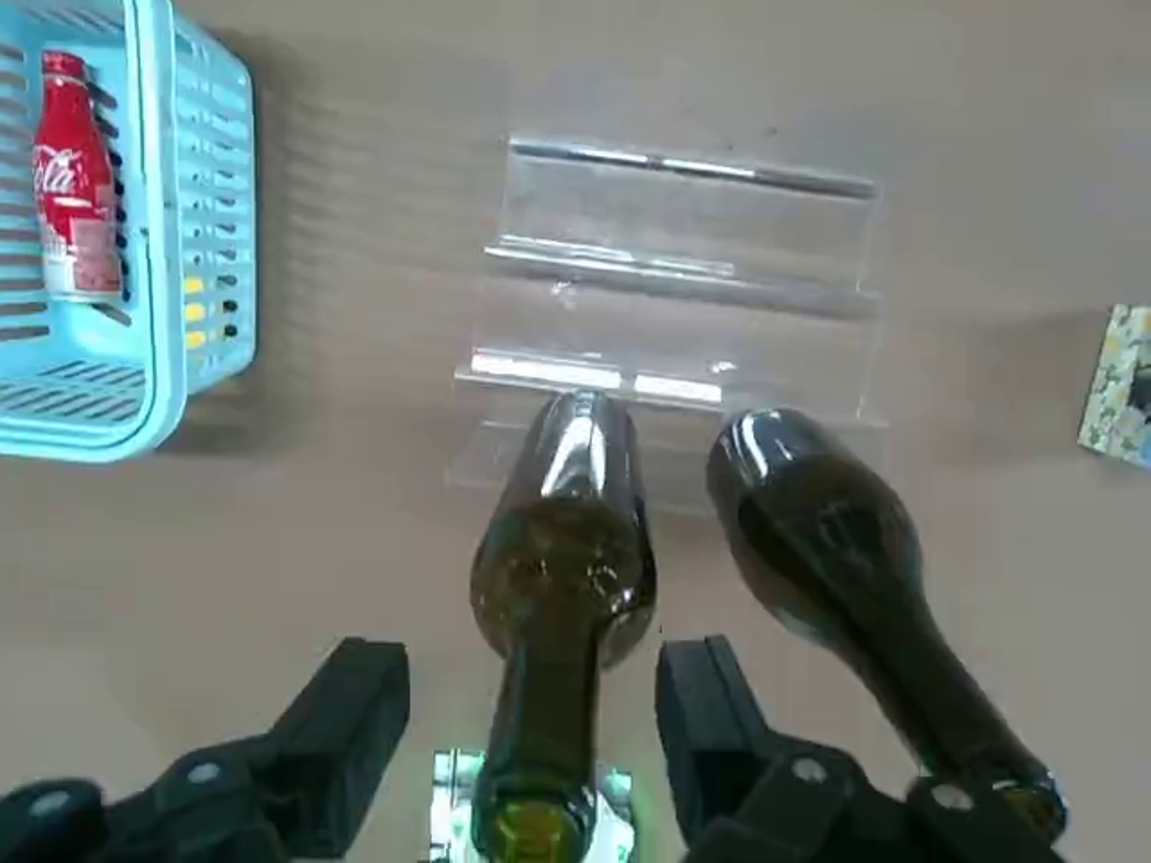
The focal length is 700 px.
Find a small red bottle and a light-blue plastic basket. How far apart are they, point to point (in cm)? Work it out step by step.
Small red bottle: pixel (74, 166), depth ≈ 53.4 cm
Light-blue plastic basket: pixel (98, 378), depth ≈ 55.8 cm
Difference in the image plane ≈ 16.2 cm
Depth difference = 55.8 − 53.4 = 2.4 cm
Straight-line distance = √(difference in the image plane² + depth difference²) = √(16.2² + 2.4²) = 16.4 cm
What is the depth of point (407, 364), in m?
0.602
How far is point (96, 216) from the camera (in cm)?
55.0
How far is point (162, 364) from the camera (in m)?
0.425
